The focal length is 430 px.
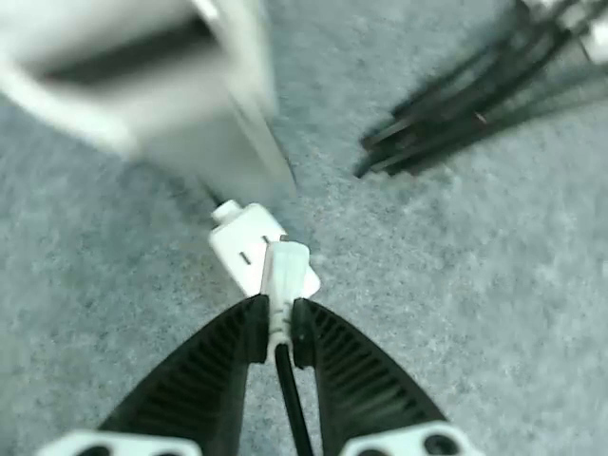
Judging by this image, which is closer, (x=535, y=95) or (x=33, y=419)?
(x=33, y=419)

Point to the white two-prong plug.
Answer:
(283, 264)

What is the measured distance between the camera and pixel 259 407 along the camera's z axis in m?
0.202

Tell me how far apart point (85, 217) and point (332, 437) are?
16.5 centimetres

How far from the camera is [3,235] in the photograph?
0.195 m

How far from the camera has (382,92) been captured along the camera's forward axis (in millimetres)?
218

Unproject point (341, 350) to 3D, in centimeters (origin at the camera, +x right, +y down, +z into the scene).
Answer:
(0.7, 3.0, 10.5)

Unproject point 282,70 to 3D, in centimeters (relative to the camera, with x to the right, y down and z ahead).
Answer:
(-1.6, -7.8, 21.3)

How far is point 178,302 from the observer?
0.201 meters

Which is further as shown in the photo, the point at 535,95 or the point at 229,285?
the point at 535,95

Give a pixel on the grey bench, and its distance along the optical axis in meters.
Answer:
[456,286], 0.215 meters

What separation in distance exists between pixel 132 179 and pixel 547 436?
0.239 meters

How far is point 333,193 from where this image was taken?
0.212 meters

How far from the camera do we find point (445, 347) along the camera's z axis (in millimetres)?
212

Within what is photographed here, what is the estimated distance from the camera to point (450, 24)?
0.225 metres

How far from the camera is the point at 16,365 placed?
192 mm

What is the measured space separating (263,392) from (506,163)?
6.58 inches

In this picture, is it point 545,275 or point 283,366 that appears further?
point 545,275

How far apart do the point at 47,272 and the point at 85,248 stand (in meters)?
0.019

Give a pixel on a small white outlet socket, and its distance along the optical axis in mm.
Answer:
(237, 250), 186 mm
